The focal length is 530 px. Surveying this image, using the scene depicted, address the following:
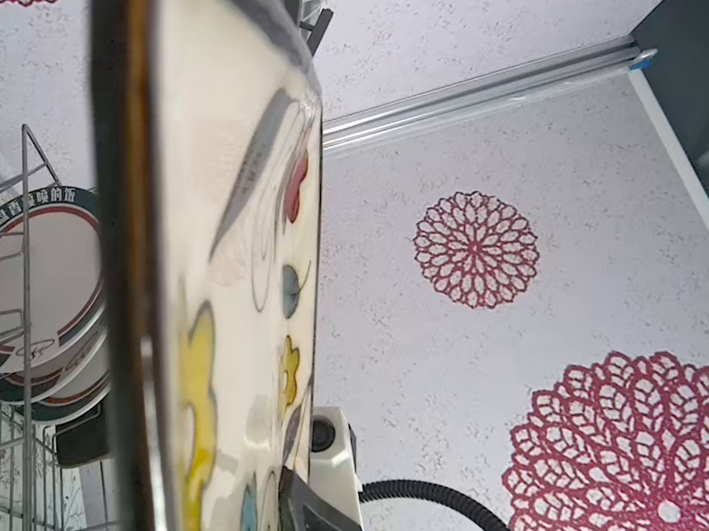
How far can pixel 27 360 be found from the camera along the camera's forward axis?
324mm

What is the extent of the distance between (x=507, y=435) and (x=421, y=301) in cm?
20.1

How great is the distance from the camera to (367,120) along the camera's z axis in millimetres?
894

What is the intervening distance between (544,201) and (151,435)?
36.22 inches

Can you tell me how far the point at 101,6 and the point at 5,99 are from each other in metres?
0.637

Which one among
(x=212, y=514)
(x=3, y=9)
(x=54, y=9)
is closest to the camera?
(x=212, y=514)

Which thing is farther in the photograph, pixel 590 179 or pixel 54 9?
pixel 590 179

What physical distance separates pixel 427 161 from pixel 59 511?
71.9 cm

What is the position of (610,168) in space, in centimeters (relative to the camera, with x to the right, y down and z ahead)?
(34.6, -13.1, 95.7)

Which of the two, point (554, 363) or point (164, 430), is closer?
point (164, 430)

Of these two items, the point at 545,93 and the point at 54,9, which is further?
the point at 545,93

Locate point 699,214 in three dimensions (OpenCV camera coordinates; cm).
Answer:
(44.8, -6.4, 95.6)

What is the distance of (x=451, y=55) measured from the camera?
2.745 ft

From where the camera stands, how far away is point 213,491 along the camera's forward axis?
0.319 feet

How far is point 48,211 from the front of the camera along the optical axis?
433 millimetres

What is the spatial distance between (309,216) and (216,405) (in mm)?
134

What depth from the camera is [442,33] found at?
77.3 centimetres

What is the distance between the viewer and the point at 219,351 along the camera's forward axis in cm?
10.2

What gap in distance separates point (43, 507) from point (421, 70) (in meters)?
0.744

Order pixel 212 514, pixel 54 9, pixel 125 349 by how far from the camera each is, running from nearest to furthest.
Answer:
pixel 125 349, pixel 212 514, pixel 54 9

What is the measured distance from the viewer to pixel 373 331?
32.84 inches

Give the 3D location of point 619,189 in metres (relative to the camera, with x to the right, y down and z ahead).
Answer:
(0.354, -0.101, 0.950)

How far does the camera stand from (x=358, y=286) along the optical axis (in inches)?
33.43
